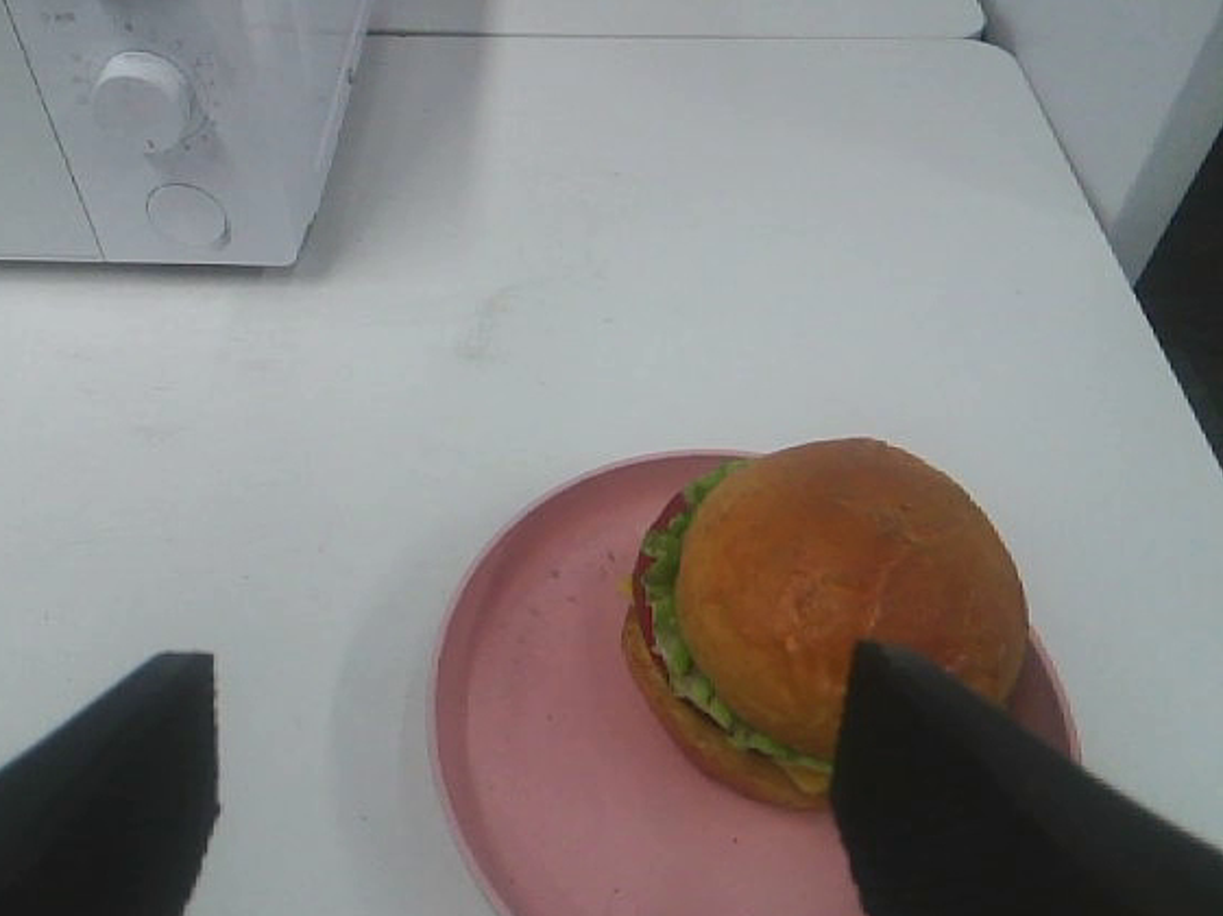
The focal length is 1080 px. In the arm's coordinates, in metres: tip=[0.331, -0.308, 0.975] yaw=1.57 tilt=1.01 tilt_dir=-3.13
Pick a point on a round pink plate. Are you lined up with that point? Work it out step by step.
Round pink plate: at (550, 770)
Where the gripper would land if it went straight down: below the picture
Error right in the picture ≈ 0.013 m
Error up in the picture ≈ 0.086 m
Picture right, in the arm's axes = (cos(yaw), sin(yaw)) = (cos(1.57), sin(1.57)) = (0.001, 1.000)
Picture up, in the arm's axes = (-sin(yaw), cos(yaw)) = (-1.000, 0.001)
Move = error right × picture right + error up × picture up = 0.013 × (0.001, 1.000) + 0.086 × (-1.000, 0.001) = (-0.086, 0.013) m
Goal = tip + move = (0.331, -0.308) + (-0.086, 0.013) = (0.245, -0.295) m
Length of the move = √((-0.086)² + 0.013²) = 0.087 m
Lined up (within 0.02 m)? 0.087 ≥ 0.02, so no
